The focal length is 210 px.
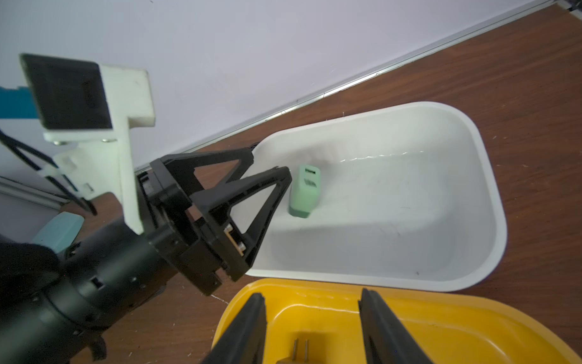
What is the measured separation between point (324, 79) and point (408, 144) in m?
0.201

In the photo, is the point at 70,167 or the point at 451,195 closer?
the point at 70,167

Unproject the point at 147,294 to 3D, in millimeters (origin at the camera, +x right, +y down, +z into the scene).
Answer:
(-103, 76, 162)

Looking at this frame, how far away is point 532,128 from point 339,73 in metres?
0.262

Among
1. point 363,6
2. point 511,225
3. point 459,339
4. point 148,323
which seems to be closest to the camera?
point 459,339

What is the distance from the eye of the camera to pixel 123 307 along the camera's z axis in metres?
0.153

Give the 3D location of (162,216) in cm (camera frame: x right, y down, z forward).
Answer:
(-8.4, 2.2, 14.8)

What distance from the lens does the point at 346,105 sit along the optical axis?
0.367m

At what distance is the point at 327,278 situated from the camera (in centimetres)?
16.8

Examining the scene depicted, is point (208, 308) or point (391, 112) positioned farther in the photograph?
point (208, 308)

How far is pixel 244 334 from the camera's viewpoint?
0.235ft

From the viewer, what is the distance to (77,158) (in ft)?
0.413

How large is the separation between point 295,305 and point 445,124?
232 mm

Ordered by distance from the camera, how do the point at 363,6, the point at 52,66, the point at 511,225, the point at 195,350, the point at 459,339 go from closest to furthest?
the point at 52,66 → the point at 459,339 → the point at 511,225 → the point at 195,350 → the point at 363,6

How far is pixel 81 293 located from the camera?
0.140 m

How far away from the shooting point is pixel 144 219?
0.478 ft

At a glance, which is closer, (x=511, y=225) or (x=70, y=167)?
(x=70, y=167)

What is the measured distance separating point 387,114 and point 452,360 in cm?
20.7

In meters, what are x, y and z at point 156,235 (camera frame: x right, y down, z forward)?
(-0.081, 0.030, 0.136)

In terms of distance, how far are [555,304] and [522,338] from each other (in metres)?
0.061

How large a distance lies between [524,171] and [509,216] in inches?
2.05

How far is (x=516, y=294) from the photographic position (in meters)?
0.155

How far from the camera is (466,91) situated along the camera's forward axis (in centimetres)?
27.8
